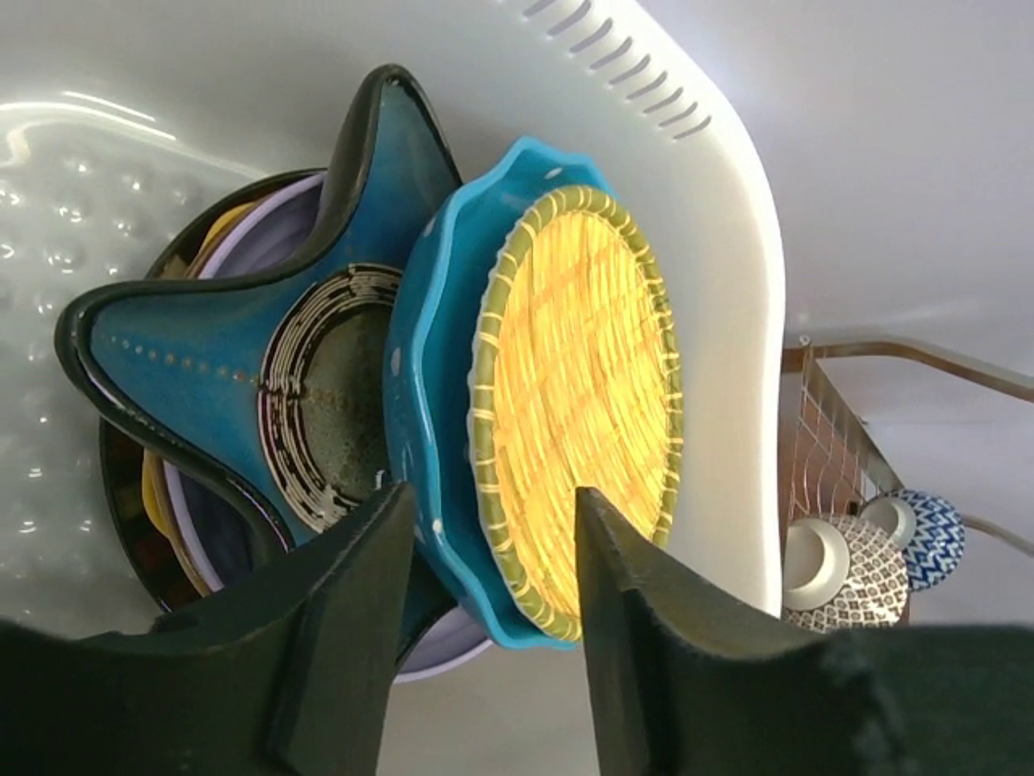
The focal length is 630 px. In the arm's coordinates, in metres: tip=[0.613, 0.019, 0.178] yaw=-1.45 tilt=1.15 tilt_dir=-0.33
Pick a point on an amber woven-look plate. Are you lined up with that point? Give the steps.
Amber woven-look plate: at (582, 388)
Spot straight below the gripper: (314, 488)
Offset right in the picture ≈ 0.101 m
Offset up in the picture ≈ 0.040 m
Picture right, in the arm's axes = (cos(yaw), sin(yaw)) = (cos(-1.45), sin(-1.45)) = (0.121, -0.993)
Picture up, in the arm's axes = (-sin(yaw), cos(yaw)) = (0.993, 0.121)
Move = offset right × picture right + offset up × picture up = 0.101 × (0.121, -0.993) + 0.040 × (0.993, 0.121) = (0.052, -0.095) m
Goal = tip + move = (0.613, 0.019) + (0.052, -0.095) = (0.665, -0.076) m
Distance to move = √(0.052² + (-0.095)²) = 0.108 m
Lined up (within 0.02 m)? 0.108 ≥ 0.02, so no
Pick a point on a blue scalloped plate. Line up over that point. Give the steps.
Blue scalloped plate: at (424, 421)
Spot straight below the gripper: (314, 488)
Offset right in the picture ≈ 0.002 m
Offset up in the picture ≈ 0.019 m
Picture right, in the arm's axes = (cos(yaw), sin(yaw)) = (cos(-1.45), sin(-1.45)) = (0.121, -0.993)
Picture up, in the arm's axes = (-sin(yaw), cos(yaw)) = (0.993, 0.121)
Move = offset right × picture right + offset up × picture up = 0.002 × (0.121, -0.993) + 0.019 × (0.993, 0.121) = (0.019, 0.000) m
Goal = tip + move = (0.613, 0.019) + (0.019, 0.000) = (0.632, 0.019) m
Distance to move = √(0.019² + 0.000²) = 0.019 m
Lined up before moving (within 0.02 m)? 0.019 < 0.02, so yes
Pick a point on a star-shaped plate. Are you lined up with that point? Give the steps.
Star-shaped plate: at (194, 356)
Spot straight below the gripper: (314, 488)
Offset right in the picture ≈ -0.045 m
Offset up in the picture ≈ 0.036 m
Picture right, in the arm's axes = (cos(yaw), sin(yaw)) = (cos(-1.45), sin(-1.45)) = (0.121, -0.993)
Picture up, in the arm's axes = (-sin(yaw), cos(yaw)) = (0.993, 0.121)
Move = offset right × picture right + offset up × picture up = -0.045 × (0.121, -0.993) + 0.036 × (0.993, 0.121) = (0.030, 0.049) m
Goal = tip + move = (0.613, 0.019) + (0.030, 0.049) = (0.643, 0.068) m
Distance to move = √(0.030² + 0.049²) = 0.057 m
Lined up (within 0.02 m)? 0.057 ≥ 0.02, so no
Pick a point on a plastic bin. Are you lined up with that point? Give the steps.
Plastic bin: at (727, 307)
Spot straight below the gripper: (314, 488)
Offset right in the picture ≈ 0.190 m
Offset up in the picture ≈ 0.088 m
Picture right, in the arm's axes = (cos(yaw), sin(yaw)) = (cos(-1.45), sin(-1.45)) = (0.121, -0.993)
Picture up, in the arm's axes = (-sin(yaw), cos(yaw)) = (0.993, 0.121)
Move = offset right × picture right + offset up × picture up = 0.190 × (0.121, -0.993) + 0.088 × (0.993, 0.121) = (0.110, -0.178) m
Goal = tip + move = (0.613, 0.019) + (0.110, -0.178) = (0.723, -0.159) m
Distance to move = √(0.110² + (-0.178)²) = 0.209 m
Lined up (within 0.02 m)? 0.209 ≥ 0.02, so no
